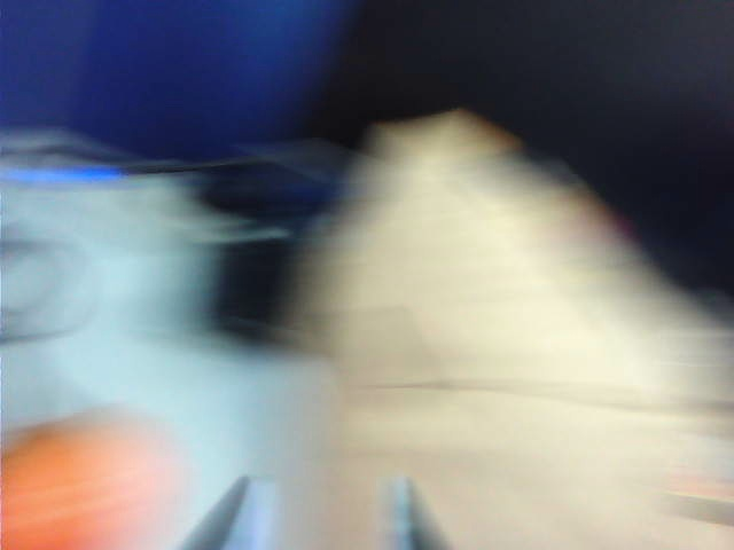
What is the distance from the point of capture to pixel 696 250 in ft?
2.253

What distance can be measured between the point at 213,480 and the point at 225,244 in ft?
0.795

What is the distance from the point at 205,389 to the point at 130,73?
0.380 m

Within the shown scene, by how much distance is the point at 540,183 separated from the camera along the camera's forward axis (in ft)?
1.869

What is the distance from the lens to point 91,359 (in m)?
0.347

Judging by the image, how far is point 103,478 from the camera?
210mm

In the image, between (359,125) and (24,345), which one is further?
(359,125)

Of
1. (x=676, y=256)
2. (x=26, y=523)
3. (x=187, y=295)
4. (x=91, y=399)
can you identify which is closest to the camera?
(x=26, y=523)

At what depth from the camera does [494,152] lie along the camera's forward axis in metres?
0.535

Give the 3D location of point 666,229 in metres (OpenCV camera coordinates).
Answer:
(0.364, -0.059, 0.657)

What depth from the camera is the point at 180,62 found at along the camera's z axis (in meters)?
0.564

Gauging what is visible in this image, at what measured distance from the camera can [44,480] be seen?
0.187 m

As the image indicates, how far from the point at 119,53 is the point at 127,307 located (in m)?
0.304

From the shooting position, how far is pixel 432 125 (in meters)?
0.490

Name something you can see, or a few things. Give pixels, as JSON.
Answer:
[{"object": "bag", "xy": [505, 345]}]

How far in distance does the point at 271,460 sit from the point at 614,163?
477 millimetres

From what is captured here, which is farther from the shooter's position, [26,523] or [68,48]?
[68,48]

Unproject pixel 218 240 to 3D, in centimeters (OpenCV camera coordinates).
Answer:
(-15.2, -3.5, 50.0)
